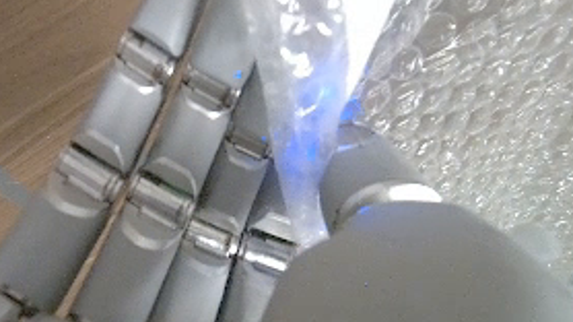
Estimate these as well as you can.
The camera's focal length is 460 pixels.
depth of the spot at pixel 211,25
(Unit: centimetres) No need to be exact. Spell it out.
Twelve centimetres.

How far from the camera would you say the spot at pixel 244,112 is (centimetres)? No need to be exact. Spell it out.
Twelve centimetres.

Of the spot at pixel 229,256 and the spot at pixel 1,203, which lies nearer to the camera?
The spot at pixel 229,256.

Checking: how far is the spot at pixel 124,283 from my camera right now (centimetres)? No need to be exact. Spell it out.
Ten centimetres.

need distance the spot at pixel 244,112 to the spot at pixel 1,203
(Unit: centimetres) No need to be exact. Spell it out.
Thirty-one centimetres.

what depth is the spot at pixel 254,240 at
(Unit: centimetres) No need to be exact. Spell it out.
Twelve centimetres.

